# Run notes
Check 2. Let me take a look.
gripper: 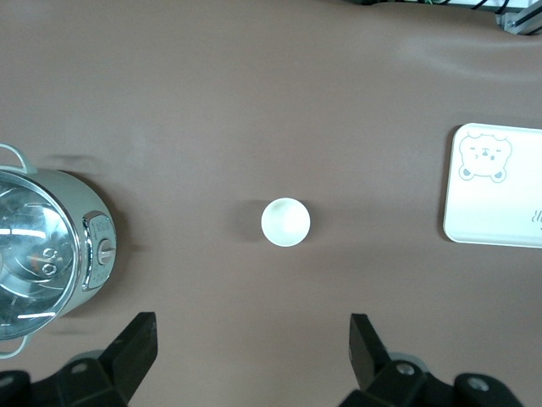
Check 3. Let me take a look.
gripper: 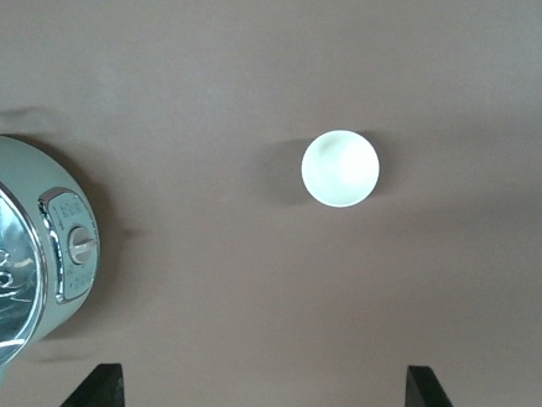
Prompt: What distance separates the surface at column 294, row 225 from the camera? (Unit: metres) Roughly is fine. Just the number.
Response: 0.58

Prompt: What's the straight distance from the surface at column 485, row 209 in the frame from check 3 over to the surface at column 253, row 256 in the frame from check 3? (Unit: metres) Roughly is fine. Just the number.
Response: 0.28

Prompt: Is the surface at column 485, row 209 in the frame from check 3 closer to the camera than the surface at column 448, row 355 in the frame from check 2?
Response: yes

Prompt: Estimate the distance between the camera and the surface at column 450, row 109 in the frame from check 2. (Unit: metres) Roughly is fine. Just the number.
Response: 0.60

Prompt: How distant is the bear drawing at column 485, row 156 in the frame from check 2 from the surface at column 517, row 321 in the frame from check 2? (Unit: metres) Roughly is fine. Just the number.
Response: 0.33

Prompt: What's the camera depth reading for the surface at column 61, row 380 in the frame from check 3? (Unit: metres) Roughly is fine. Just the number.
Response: 0.64

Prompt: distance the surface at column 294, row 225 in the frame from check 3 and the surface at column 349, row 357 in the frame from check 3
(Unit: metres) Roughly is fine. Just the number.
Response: 0.18

